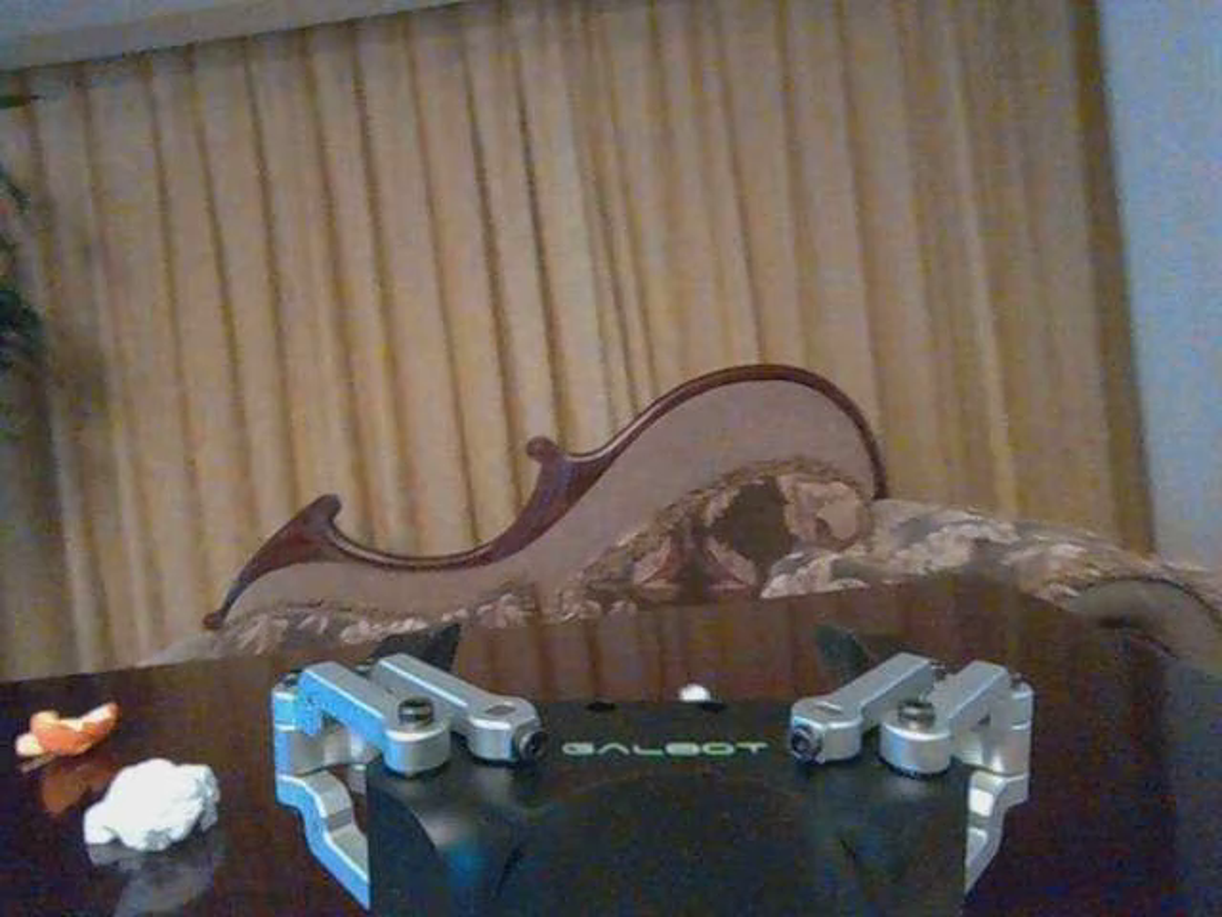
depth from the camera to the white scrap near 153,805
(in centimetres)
Approximately 33.6 centimetres.
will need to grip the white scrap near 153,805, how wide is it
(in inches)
Roughly 1.7 inches.
